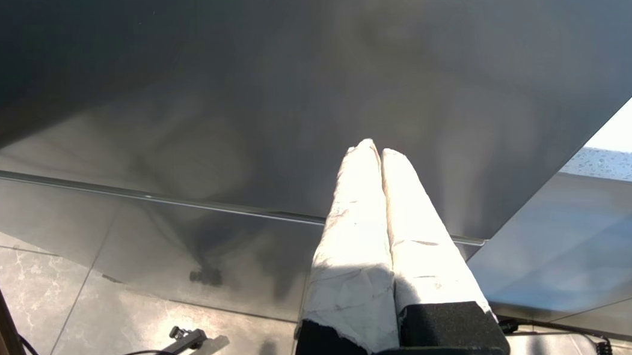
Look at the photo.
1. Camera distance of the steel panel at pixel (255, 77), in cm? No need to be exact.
24cm
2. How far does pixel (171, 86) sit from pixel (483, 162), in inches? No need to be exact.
9in
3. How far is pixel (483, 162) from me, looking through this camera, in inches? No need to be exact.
10in
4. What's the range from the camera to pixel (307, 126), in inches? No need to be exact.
11in
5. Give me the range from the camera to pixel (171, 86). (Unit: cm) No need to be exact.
26cm
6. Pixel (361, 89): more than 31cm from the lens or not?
no
